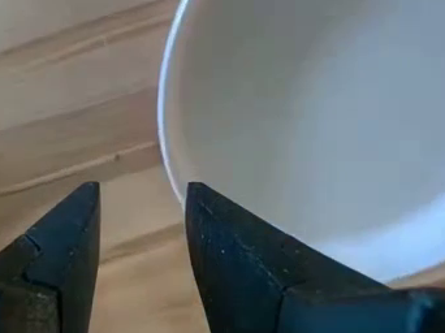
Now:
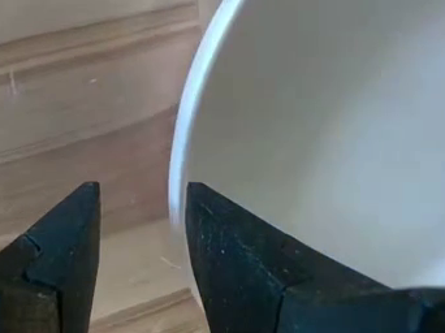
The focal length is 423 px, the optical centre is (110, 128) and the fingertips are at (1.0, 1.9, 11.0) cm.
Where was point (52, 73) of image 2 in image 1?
[131, 37]
